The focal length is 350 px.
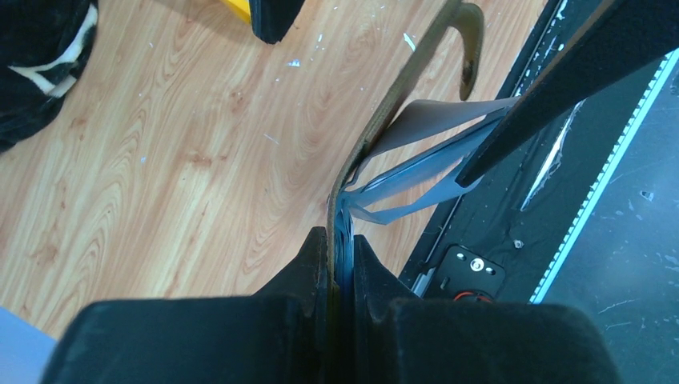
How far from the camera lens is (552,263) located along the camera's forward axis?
378 mm

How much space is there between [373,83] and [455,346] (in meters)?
0.393

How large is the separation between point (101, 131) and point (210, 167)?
16.1 cm

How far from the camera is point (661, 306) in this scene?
1.194 ft

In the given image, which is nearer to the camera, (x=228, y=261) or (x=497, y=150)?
(x=497, y=150)

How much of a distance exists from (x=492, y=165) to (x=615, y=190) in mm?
368

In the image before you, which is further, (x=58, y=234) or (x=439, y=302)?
(x=58, y=234)

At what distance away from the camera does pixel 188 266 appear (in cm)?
44.0

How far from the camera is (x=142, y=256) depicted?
0.448 meters

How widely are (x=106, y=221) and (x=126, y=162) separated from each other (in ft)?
0.273

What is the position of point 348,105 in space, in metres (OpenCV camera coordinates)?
(0.004, -0.105, 0.402)

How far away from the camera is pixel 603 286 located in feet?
1.219

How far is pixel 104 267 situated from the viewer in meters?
0.456

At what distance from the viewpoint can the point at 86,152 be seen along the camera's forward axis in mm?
451

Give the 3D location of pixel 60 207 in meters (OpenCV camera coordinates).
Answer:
(-0.385, 0.016, 0.460)

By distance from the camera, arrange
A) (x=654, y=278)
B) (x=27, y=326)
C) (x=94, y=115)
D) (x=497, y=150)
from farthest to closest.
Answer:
(x=27, y=326) > (x=94, y=115) > (x=654, y=278) > (x=497, y=150)

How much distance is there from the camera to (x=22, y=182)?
0.466m
